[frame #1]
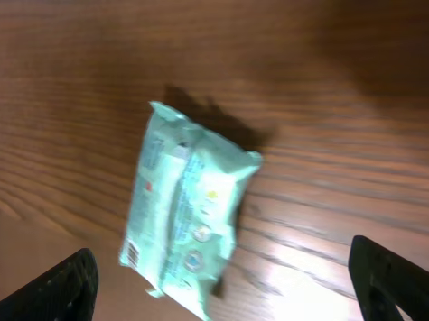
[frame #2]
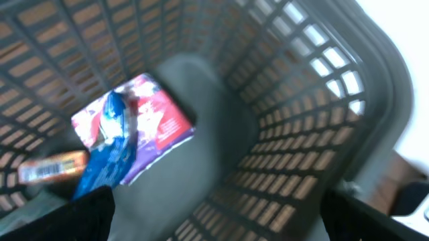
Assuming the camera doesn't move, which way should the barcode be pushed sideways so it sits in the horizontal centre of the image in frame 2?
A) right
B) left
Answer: A
